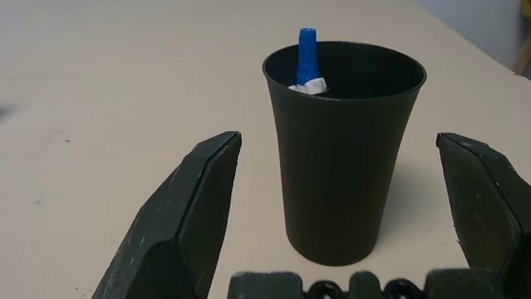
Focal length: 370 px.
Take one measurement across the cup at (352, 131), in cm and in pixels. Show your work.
Real size ≈ 12.7 cm
Opposite edges: (339, 41), (370, 252)
Size in pixels = √((370 - 339)² + (252 - 41)²) = 213 px
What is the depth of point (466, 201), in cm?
10.3
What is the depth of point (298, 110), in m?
0.164
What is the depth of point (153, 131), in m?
0.350
